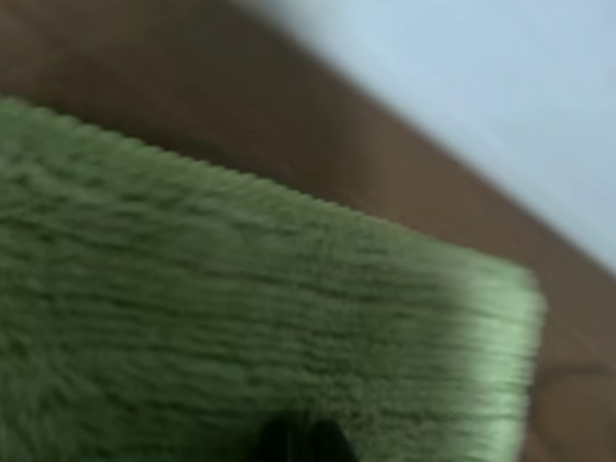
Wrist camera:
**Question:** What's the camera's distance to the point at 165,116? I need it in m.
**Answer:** It's roughly 0.223 m from the lens.

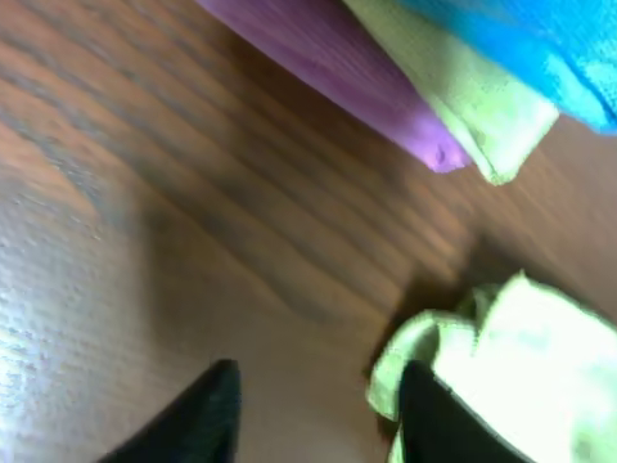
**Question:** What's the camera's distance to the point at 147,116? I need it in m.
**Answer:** It's roughly 0.144 m from the lens.

